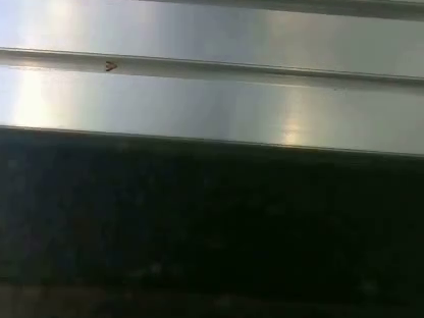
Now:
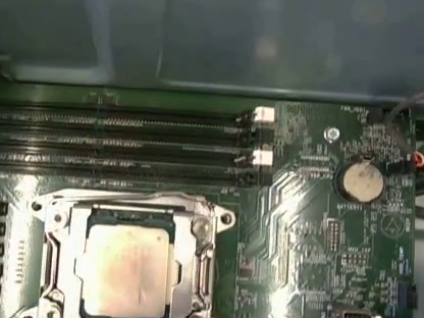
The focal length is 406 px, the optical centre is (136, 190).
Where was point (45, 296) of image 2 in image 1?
out of view
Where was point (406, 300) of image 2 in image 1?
out of view
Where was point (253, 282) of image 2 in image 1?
out of view
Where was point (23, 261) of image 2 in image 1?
out of view
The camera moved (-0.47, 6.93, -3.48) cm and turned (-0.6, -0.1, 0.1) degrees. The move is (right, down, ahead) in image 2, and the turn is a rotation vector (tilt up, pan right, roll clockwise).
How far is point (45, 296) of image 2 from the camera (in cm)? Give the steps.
Same point in image 1: out of view, so can't triangulate
Estimated depth ≈ 19.4 cm
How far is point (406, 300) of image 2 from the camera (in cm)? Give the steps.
Same point in image 1: out of view, so can't triangulate
Estimated depth ≈ 19.7 cm
